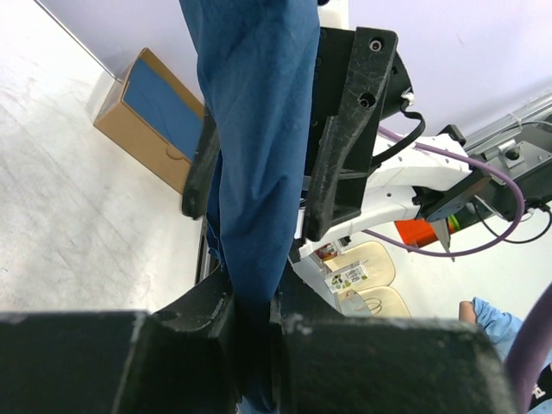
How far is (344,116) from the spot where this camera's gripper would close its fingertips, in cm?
7.5

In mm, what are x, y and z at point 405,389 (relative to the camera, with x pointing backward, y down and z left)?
(-29, 15, -11)

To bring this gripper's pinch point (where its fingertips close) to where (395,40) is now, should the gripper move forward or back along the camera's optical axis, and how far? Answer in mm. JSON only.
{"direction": "forward", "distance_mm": 24}

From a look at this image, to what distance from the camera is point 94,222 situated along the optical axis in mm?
402

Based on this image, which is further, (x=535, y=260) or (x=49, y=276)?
(x=535, y=260)

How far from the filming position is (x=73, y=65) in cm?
50.4

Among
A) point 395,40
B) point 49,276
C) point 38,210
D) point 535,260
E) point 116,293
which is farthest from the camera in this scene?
point 535,260

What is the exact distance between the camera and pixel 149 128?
48.7 cm

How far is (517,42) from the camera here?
645mm

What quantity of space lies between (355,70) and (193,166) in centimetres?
9.8

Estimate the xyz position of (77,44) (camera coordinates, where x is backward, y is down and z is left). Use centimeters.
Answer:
(-53.8, -26.7, 31.6)

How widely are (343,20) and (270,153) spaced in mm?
164

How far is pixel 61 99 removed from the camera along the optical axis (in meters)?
0.450

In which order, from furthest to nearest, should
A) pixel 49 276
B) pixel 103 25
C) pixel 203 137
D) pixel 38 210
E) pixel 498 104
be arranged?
pixel 498 104
pixel 103 25
pixel 38 210
pixel 49 276
pixel 203 137

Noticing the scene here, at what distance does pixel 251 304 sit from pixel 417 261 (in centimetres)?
246.6

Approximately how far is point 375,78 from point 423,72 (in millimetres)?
598

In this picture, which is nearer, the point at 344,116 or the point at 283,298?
the point at 283,298

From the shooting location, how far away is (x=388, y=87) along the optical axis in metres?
0.258

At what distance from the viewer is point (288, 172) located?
0.083 m

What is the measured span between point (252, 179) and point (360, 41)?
5.27 inches

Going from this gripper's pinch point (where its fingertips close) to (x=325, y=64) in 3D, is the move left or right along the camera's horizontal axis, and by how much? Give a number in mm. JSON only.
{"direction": "right", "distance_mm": 32}

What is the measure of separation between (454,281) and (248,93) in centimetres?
242.5

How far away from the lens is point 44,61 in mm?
455

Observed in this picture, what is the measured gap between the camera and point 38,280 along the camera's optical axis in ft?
1.034

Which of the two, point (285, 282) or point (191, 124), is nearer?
point (285, 282)

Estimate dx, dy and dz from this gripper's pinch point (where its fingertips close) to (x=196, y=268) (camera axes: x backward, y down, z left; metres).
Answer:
(-0.381, 0.073, 0.117)

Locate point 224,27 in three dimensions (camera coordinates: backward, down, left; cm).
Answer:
(-7.7, -4.2, 1.1)
